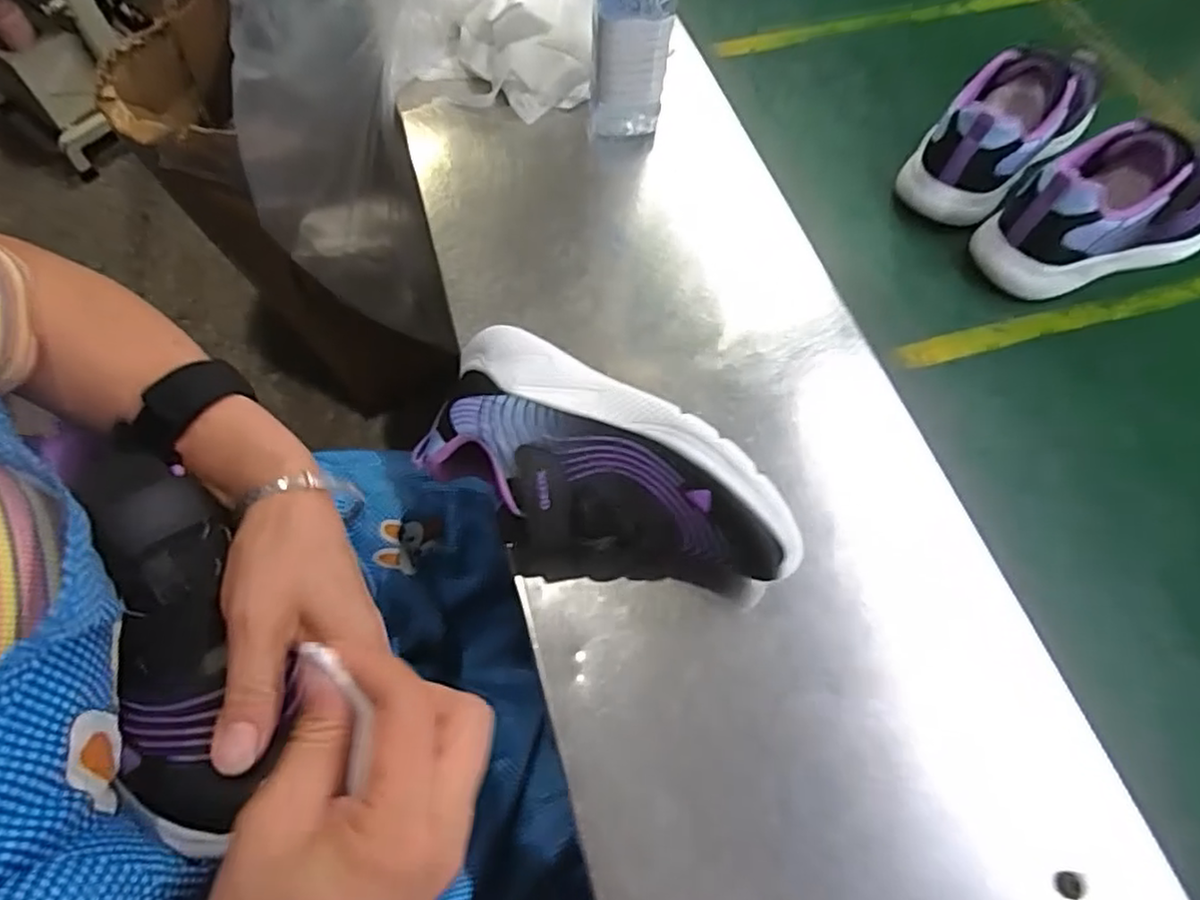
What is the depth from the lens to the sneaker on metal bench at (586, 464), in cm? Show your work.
Edges: (446, 400), (792, 576)
Physical size across the line of sight ~ 21.1 cm
Size in the image = sqrt((792 - 446)**2 + (576 - 400)**2) = 388 px
Focal length ~ 690 px
Depth = focal length * physical size / size in the image = 690 * 21.1 / 388 = 37.5 cm
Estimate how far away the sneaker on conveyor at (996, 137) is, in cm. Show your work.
Edges: (918, 216), (1077, 56)
Physical size across the line of sight ~ 17.5 cm
Size in the image = sqrt((1077 - 918)**2 + (216 - 56)**2) = 226 px
Depth = focal length * physical size / size in the image = 690 * 17.5 / 226 = 53.4 cm
